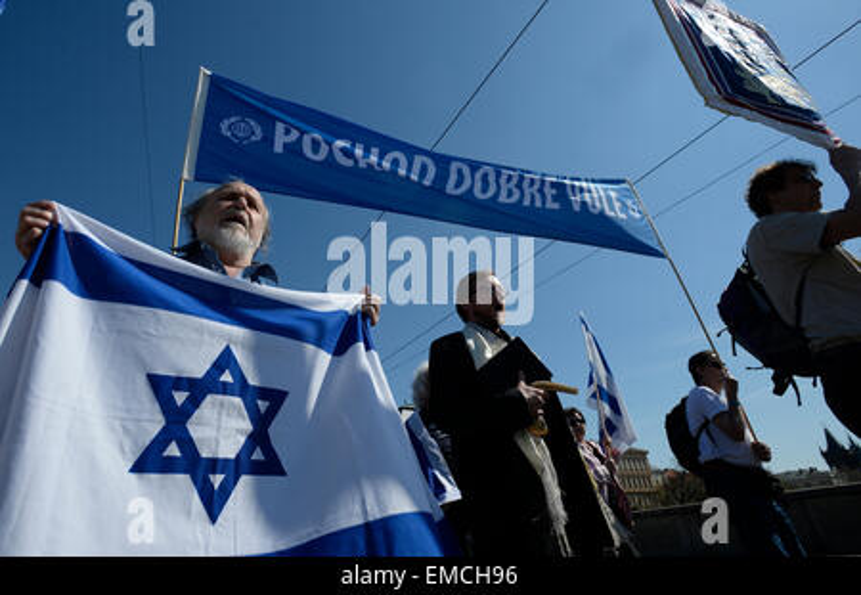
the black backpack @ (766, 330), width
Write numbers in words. Thirty-seven centimetres.
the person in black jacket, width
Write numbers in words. Forty-two centimetres.
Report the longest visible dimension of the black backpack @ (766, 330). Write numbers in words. Fifty-two centimetres.
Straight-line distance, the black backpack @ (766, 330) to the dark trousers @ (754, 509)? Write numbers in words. One hundred six centimetres.
